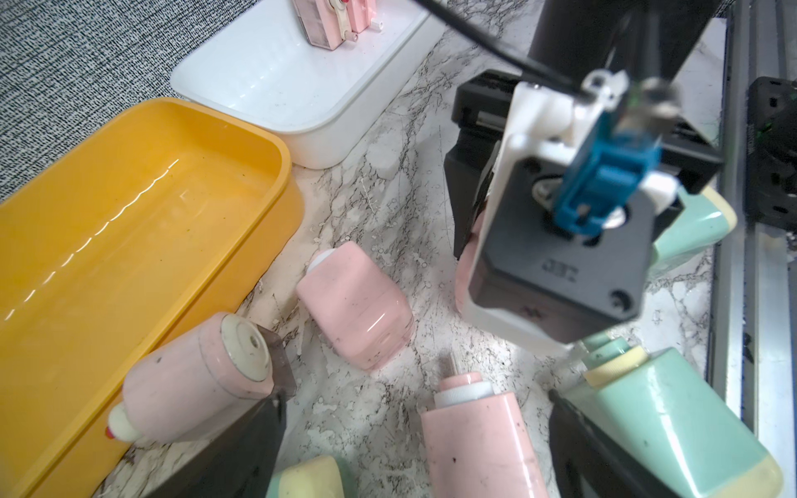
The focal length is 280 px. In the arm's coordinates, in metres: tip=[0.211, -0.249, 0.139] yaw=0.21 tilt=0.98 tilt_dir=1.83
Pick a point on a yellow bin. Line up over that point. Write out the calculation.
Yellow bin: pixel (145, 234)
Going straight down, the gripper lands at: (417, 414)
Gap right in the picture ≈ -0.302 m
Gap up in the picture ≈ 0.168 m
Picture right, in the arm's axes = (cos(yaw), sin(yaw)) = (cos(0.21), sin(0.21)) = (0.978, 0.208)
Picture up, in the arm's axes = (-sin(yaw), cos(yaw)) = (-0.208, 0.978)
Move = gap right × picture right + gap up × picture up = -0.302 × (0.978, 0.208) + 0.168 × (-0.208, 0.978) = (-0.330, 0.101) m
Target = tip + move = (0.211, -0.249) + (-0.330, 0.101) = (-0.119, -0.148) m
Length of the move = √((-0.330)² + 0.101²) = 0.345 m
Lined up to begin with (within 0.02 m)? 0.345 ≥ 0.02, so no
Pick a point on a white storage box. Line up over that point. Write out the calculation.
White storage box: pixel (303, 90)
Going straight down, the gripper lands at: (417, 414)
Gap right in the picture ≈ -0.159 m
Gap up in the picture ≈ 0.387 m
Picture right, in the arm's axes = (cos(yaw), sin(yaw)) = (cos(0.21), sin(0.21)) = (0.978, 0.208)
Picture up, in the arm's axes = (-sin(yaw), cos(yaw)) = (-0.208, 0.978)
Move = gap right × picture right + gap up × picture up = -0.159 × (0.978, 0.208) + 0.387 × (-0.208, 0.978) = (-0.236, 0.345) m
Target = tip + move = (0.211, -0.249) + (-0.236, 0.345) = (-0.025, 0.096) m
Length of the move = √((-0.236)² + 0.345²) = 0.418 m
Lined up to begin with (within 0.02 m)? 0.418 ≥ 0.02, so no
